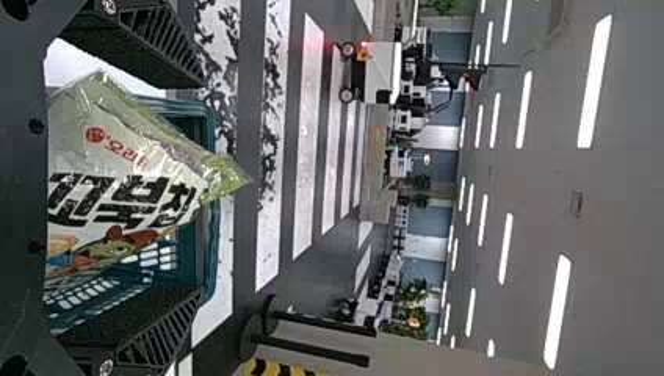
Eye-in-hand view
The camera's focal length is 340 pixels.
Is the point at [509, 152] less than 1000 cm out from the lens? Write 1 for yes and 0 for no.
1
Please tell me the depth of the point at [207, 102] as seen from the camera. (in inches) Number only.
69.4
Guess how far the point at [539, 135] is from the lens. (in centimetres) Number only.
486.0
